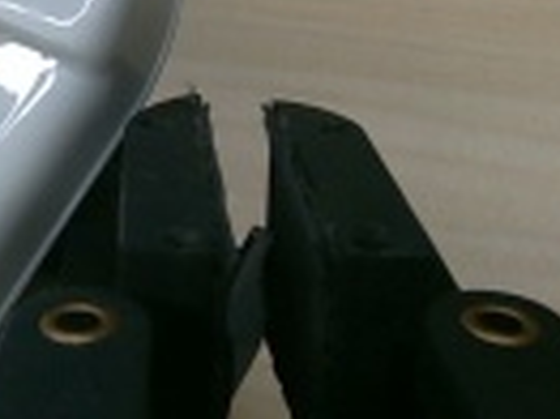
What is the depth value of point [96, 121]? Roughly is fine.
95 mm
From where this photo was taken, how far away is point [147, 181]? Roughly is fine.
87 mm
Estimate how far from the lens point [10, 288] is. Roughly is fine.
90 mm
